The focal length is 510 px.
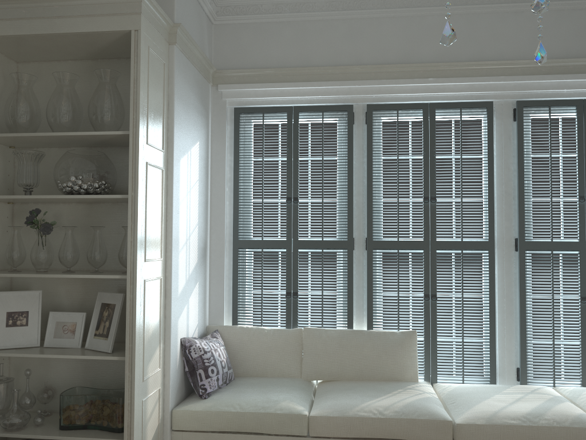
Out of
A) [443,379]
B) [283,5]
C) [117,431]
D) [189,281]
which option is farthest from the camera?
[283,5]

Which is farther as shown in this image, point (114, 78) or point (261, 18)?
point (261, 18)

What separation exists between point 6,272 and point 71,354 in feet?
1.90

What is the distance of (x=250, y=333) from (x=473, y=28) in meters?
2.64

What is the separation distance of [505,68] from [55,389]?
139 inches

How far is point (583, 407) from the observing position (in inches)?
117

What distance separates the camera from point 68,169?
2.62 m

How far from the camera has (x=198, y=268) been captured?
134 inches

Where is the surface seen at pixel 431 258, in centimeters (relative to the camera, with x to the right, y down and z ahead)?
(96, 26, 350)

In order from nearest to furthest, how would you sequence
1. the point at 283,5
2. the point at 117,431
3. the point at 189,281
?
the point at 117,431 < the point at 189,281 < the point at 283,5

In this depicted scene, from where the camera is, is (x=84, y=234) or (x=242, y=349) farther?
(x=242, y=349)

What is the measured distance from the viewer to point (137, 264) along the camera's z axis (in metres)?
2.51

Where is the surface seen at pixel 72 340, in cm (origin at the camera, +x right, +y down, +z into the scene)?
(-120, 65, 276)

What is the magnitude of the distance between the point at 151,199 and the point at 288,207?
3.82 ft

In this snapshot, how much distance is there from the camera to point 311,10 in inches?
144

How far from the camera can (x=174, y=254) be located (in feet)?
9.64

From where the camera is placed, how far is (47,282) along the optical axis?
9.71 feet

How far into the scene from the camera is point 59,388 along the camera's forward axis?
115 inches

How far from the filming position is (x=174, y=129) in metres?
2.95

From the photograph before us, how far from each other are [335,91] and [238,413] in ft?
7.34

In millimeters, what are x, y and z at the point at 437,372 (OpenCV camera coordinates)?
(989, 1043, 3472)

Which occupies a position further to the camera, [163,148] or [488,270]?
[488,270]

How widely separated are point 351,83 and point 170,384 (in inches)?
91.3
